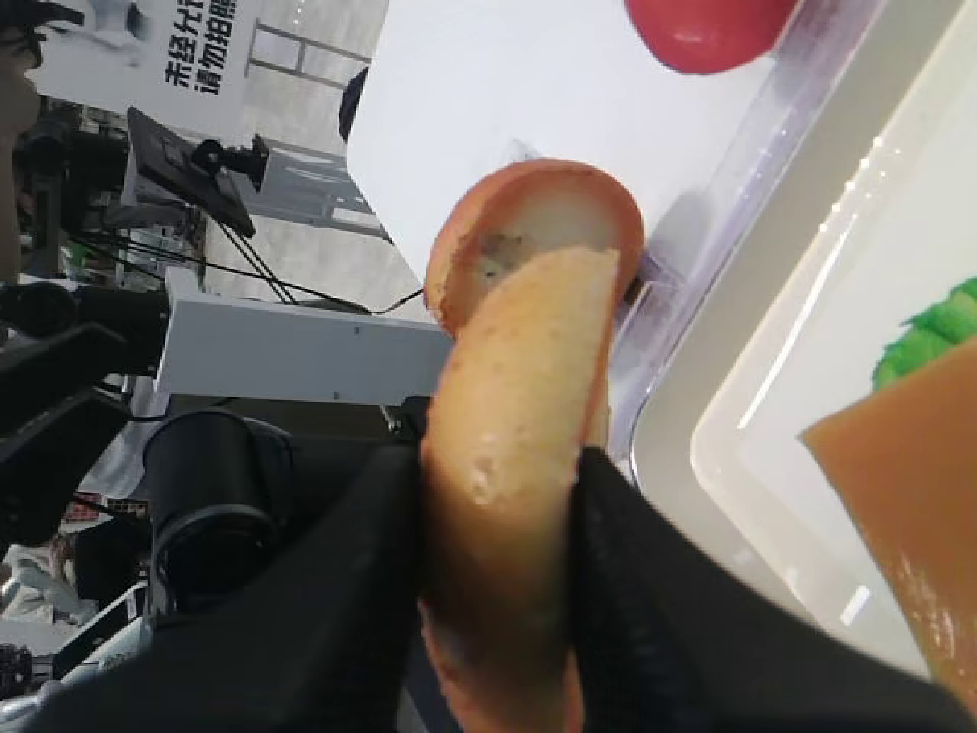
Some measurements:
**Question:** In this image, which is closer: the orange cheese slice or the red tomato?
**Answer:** The orange cheese slice.

